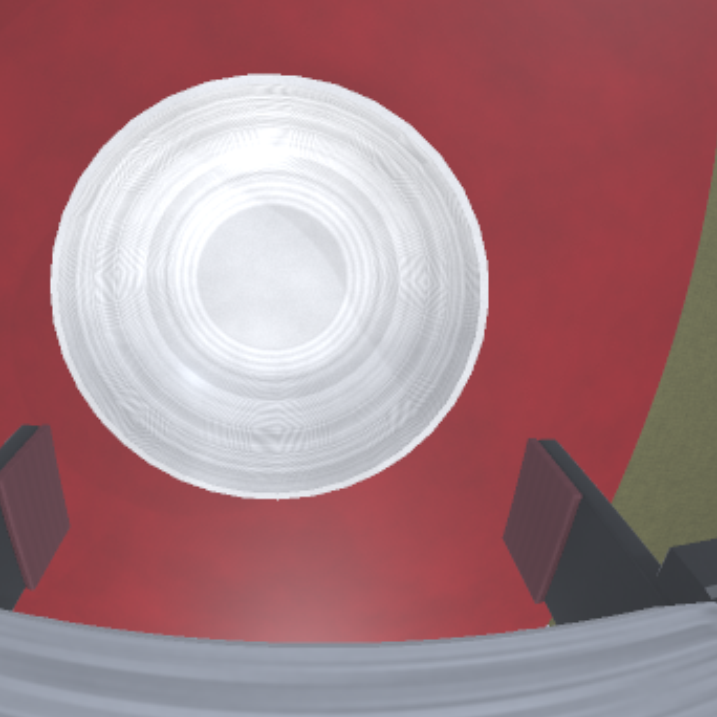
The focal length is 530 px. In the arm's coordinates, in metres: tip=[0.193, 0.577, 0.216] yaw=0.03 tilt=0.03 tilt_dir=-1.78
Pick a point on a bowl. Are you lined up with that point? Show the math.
Bowl: at (269, 286)
Going straight down, the gripper lands at: (295, 290)
Offset right in the image ≈ -0.011 m
Offset up in the image ≈ 0.001 m
Image right, in the arm's axes = (cos(yaw), sin(yaw)) = (cos(0.03), sin(0.03)) = (1.000, 0.030)
Image up, in the arm's axes = (-sin(yaw), cos(yaw)) = (-0.030, 1.000)
Move = offset right · image right + offset up · image up = -0.011 · (1.000, 0.030) + 0.001 · (-0.030, 1.000) = (-0.011, 0.001) m
Target = tip + move = (0.193, 0.577) + (-0.011, 0.001) = (0.182, 0.578) m
Distance to move = √((-0.011)² + 0.001²) = 0.011 m
Lined up (within 0.02 m)? 0.011 < 0.02, so yes
